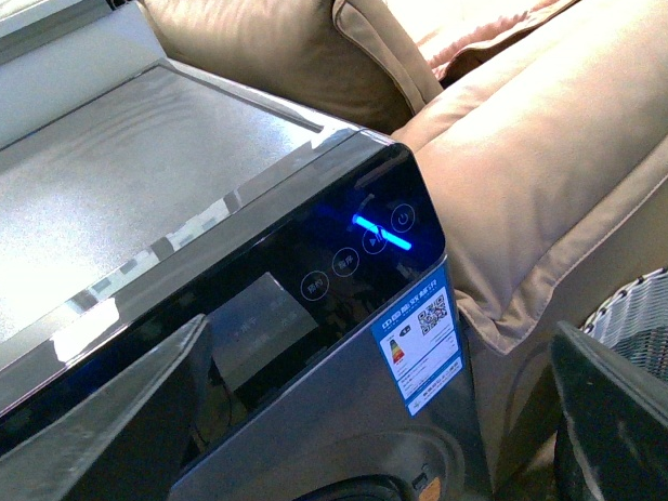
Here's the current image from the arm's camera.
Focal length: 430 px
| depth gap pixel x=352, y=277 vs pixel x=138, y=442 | 19.7cm |
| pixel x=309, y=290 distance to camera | 25.5cm |
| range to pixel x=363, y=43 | 54.7cm |
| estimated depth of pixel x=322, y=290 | 25.9cm |
